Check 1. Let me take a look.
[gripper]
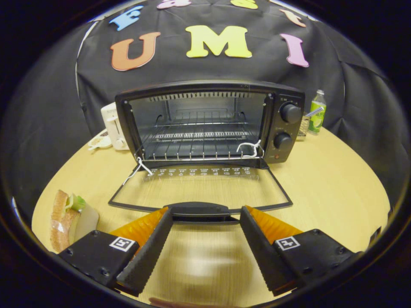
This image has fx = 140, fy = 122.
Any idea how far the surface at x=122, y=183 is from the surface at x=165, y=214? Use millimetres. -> 180 mm
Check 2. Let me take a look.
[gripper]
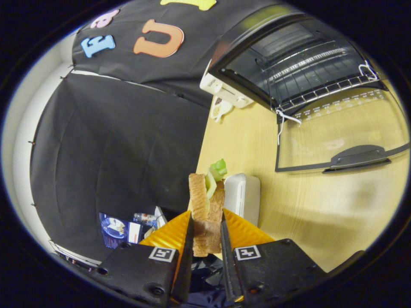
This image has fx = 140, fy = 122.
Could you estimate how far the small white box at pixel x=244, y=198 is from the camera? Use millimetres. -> 207 mm
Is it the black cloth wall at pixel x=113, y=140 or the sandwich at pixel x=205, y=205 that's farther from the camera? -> the black cloth wall
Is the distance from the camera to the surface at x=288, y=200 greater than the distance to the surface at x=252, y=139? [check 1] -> no
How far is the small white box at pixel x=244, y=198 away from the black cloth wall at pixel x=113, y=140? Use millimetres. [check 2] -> 783 mm
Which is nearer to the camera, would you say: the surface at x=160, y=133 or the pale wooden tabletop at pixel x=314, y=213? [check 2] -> the pale wooden tabletop at pixel x=314, y=213
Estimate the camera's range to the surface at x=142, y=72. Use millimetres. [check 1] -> 553 mm
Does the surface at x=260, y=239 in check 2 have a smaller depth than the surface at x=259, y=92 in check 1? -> yes
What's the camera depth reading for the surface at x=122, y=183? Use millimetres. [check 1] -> 241 mm
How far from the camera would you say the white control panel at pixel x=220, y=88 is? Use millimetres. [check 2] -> 290 mm
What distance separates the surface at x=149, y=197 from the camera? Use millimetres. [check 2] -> 772 mm
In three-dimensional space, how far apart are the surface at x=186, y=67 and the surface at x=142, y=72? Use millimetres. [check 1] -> 242 mm
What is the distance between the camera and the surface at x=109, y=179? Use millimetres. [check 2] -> 661 mm
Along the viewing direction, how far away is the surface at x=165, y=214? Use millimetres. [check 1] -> 120 mm
